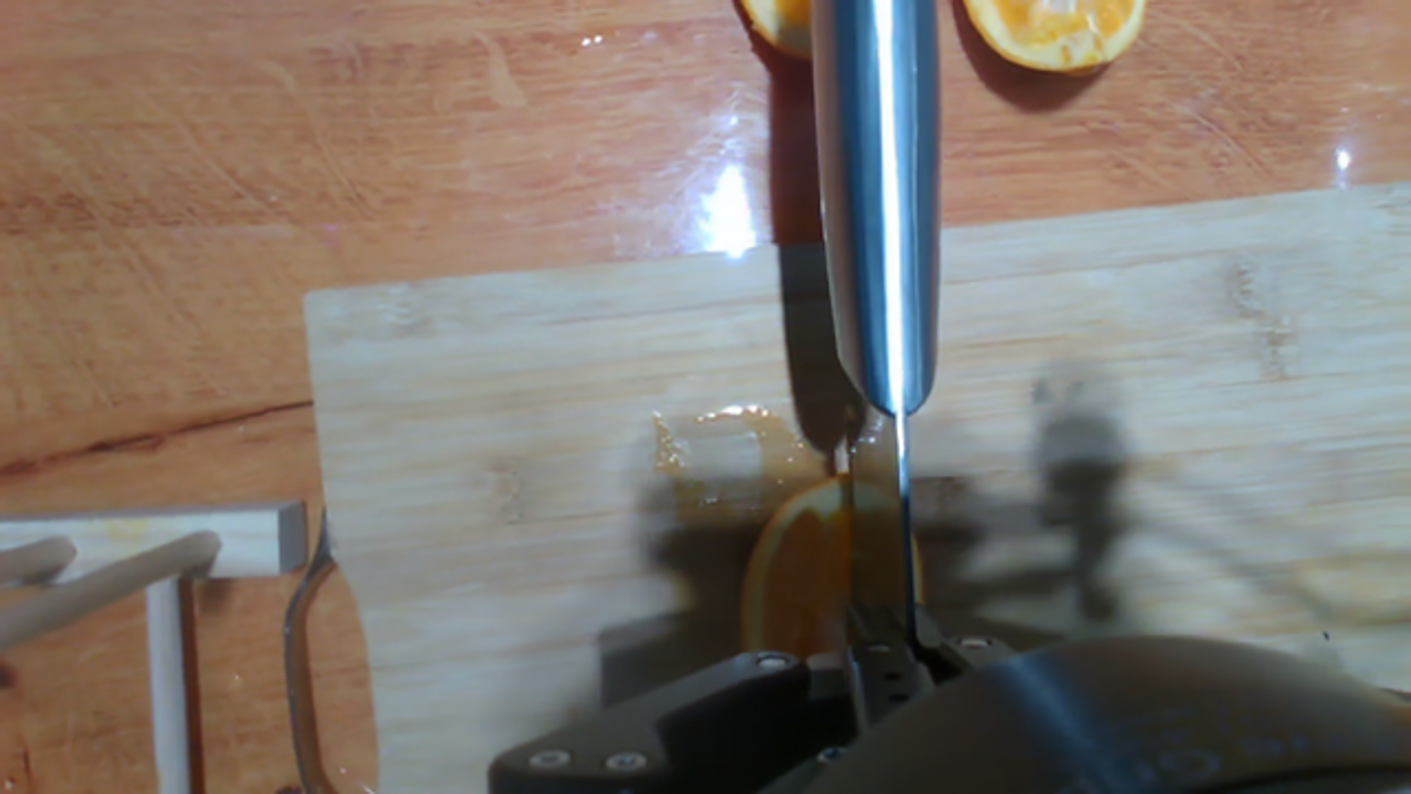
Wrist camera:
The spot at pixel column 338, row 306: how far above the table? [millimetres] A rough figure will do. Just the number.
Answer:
16
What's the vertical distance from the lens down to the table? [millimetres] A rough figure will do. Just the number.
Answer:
309
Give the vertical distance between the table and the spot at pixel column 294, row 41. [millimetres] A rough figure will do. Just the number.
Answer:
0
